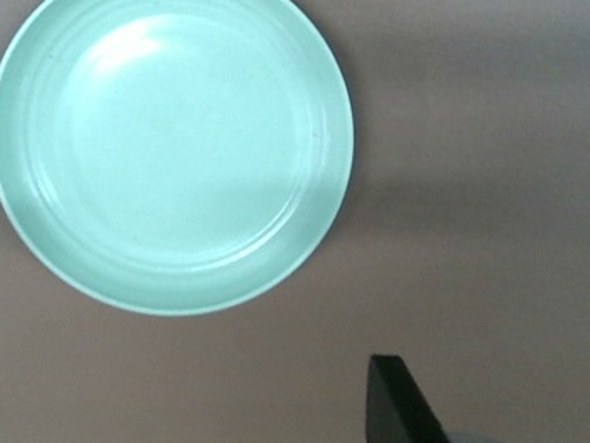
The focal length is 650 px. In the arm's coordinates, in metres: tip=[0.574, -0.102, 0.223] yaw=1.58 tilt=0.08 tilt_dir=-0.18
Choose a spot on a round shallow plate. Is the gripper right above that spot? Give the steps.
Round shallow plate: at (173, 130)
Going straight down, the gripper lands at: (206, 189)
Gap right in the picture ~ -0.018 m
Gap up in the picture ~ 0.035 m
Picture right, in the arm's axes = (cos(yaw), sin(yaw)) = (cos(1.58), sin(1.58)) = (-0.009, 1.000)
Picture up, in the arm's axes = (-sin(yaw), cos(yaw)) = (-1.000, -0.009)
Move = gap right * picture right + gap up * picture up = -0.018 * (-0.009, 1.000) + 0.035 * (-1.000, -0.009) = (-0.035, -0.018) m
Goal = tip + move = (0.574, -0.102) + (-0.035, -0.018) = (0.539, -0.120) m
Distance to move = sqrt((-0.035)**2 + (-0.018)**2) = 0.039 m
Lined up (within 0.02 m)? 0.039 >= 0.02, so no
